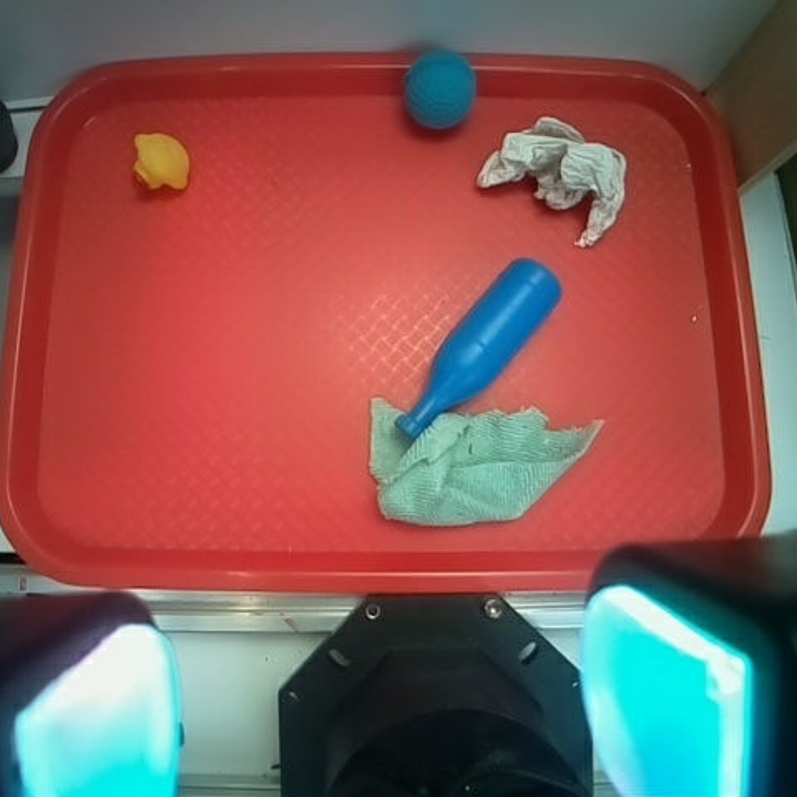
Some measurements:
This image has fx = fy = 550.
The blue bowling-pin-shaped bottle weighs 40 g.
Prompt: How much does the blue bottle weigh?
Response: The blue bottle weighs 40 g.

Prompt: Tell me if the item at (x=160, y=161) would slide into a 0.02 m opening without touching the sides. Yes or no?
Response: no

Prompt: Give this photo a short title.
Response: Assorted items on a red tray

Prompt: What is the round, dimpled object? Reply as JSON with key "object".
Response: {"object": "ball"}

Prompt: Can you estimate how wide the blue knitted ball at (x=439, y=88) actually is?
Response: roughly 0.044 m

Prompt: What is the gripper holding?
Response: The gripper isn't holding anything.

